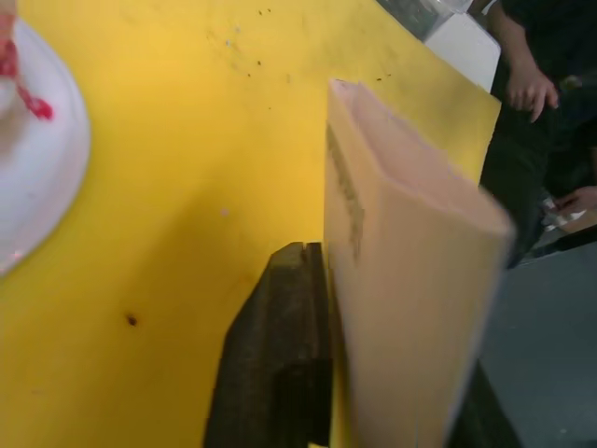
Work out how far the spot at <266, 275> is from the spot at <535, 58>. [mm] About 1163 mm apart.
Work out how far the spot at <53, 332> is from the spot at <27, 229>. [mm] About 32 mm apart.
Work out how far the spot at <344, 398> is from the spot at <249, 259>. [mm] About 97 mm apart.
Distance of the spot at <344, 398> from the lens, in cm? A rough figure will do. Roughly 6 cm from the viewpoint.
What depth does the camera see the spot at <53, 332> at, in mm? Approximately 108 mm.
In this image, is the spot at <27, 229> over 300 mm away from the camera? no
